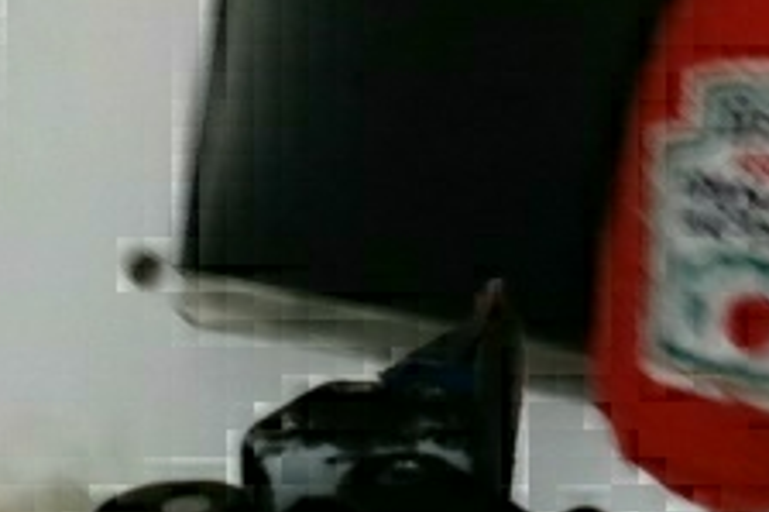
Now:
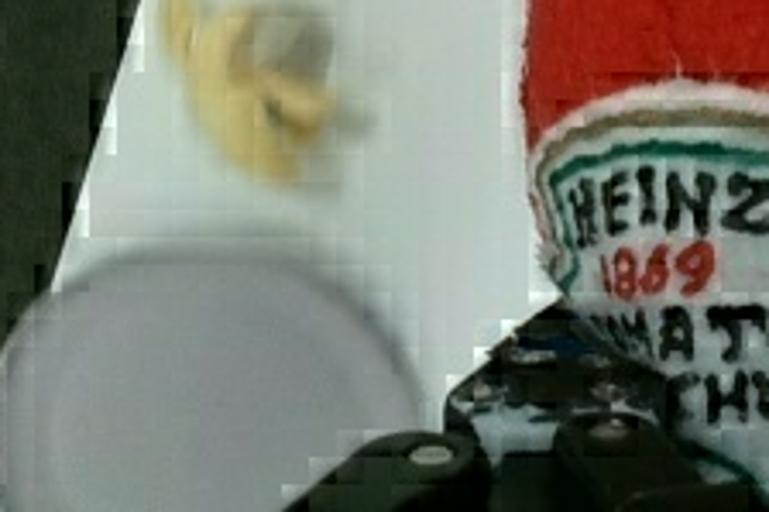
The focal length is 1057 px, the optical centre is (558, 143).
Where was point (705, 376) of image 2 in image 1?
moved
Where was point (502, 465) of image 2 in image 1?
on the gripper
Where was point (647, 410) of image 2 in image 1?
on the gripper
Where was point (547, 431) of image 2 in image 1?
on the gripper
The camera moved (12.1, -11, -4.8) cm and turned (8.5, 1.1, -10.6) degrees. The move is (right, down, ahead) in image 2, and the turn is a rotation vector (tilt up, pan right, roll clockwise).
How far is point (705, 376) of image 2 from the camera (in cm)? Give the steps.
In image 1: it moved, so can't triangulate
Depth by eye ≈ 13.1 cm
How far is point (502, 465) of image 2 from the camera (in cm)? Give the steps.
In image 1: it moves with the camera, so can't triangulate
Depth by eye ≈ 11.3 cm
